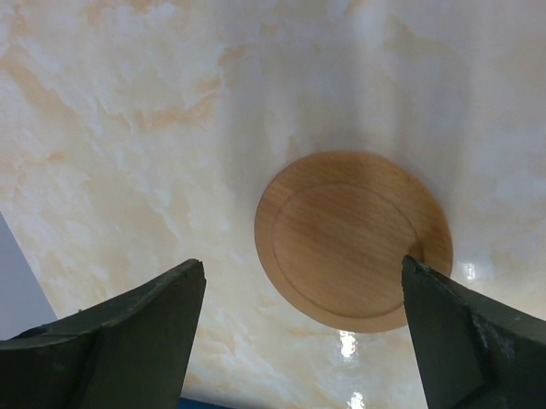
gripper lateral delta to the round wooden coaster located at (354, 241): 0.023 m right
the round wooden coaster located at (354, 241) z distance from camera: 0.159 m
